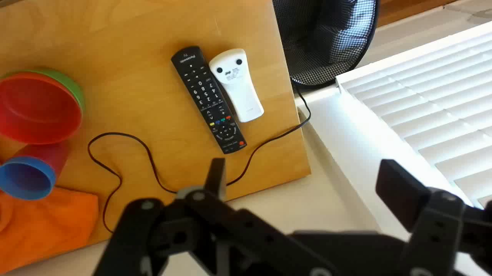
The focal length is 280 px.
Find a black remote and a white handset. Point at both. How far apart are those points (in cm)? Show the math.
Black remote: pixel (210, 101), depth ≈ 48.6 cm
White handset: pixel (238, 87), depth ≈ 47.9 cm
Offset across the image ≈ 5.4 cm
Depth offset = 48.6 - 47.9 = 0.7 cm
Total distance = √(offset across the image² + depth offset²) = √(5.4² + 0.7²) = 5.4 cm
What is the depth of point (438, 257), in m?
0.07
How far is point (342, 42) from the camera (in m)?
0.88
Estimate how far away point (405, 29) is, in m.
1.29
